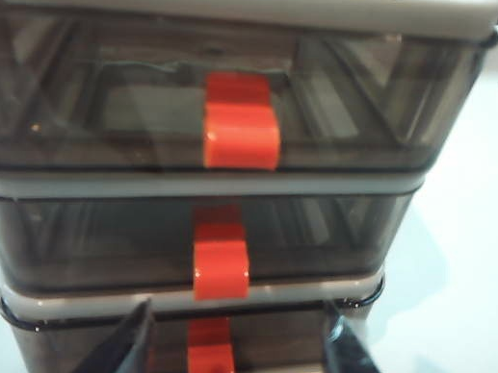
How far left/right must the TCP travel to sit in line with the drawer near (147, 119) (cm)? Roughly is fine. Digits only. Positive means left. +2
If the hand keeps moving straight where it points, how far until the fingertips are level with the drawer near (147, 119) (cm)? Roughly is fine. Digits only. 3
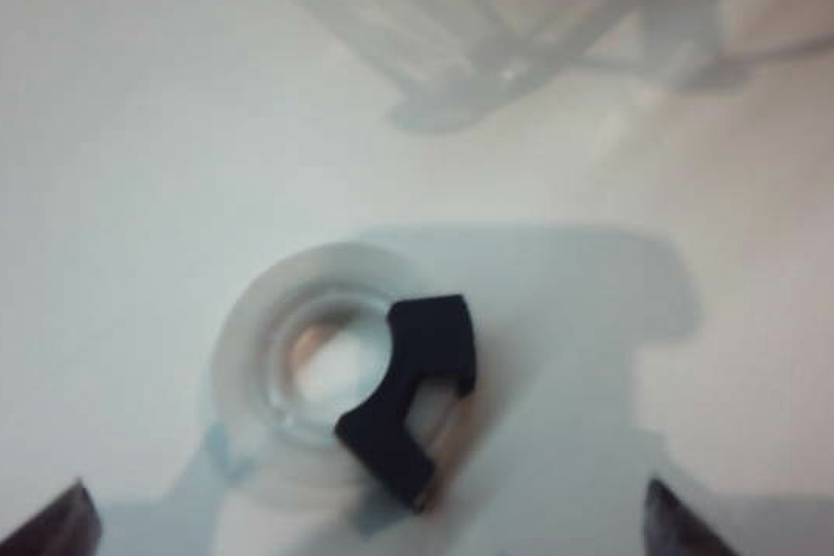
If the hand keeps moving straight where it points, how far until the fingertips are level with the tape near (332, 383) (cm)? Roughly is fine. Digits only. 5
